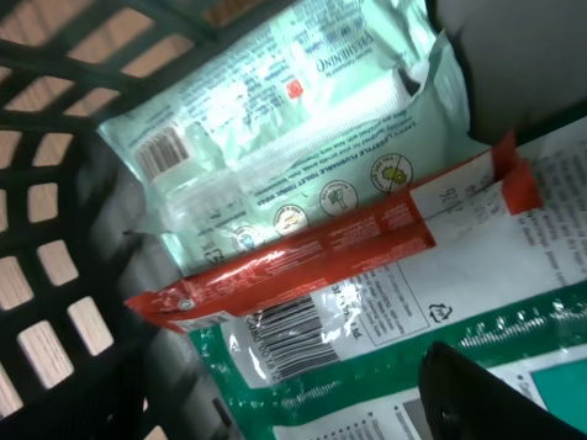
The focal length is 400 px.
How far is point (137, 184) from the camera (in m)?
0.180
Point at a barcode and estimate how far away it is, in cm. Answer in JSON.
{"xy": [162, 153], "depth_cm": 15.0}
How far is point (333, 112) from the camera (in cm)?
13.0
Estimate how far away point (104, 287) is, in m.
0.187
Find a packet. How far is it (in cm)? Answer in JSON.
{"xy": [239, 152], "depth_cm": 14.1}
